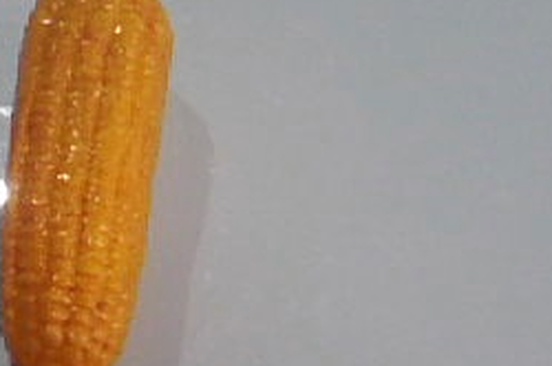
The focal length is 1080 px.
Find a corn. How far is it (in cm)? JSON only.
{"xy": [96, 51], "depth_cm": 31.8}
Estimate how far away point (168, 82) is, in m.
0.337
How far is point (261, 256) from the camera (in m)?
0.337
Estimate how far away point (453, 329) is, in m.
0.322
